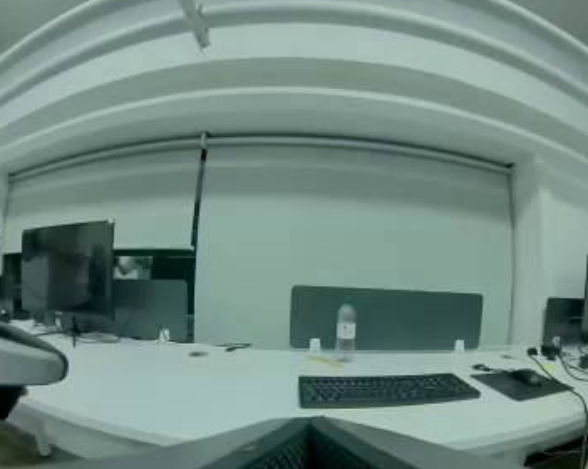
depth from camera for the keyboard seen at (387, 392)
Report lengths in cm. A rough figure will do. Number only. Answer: 47
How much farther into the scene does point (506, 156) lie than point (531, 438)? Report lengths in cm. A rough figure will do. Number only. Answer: 91
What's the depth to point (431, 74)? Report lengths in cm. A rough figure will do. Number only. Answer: 105
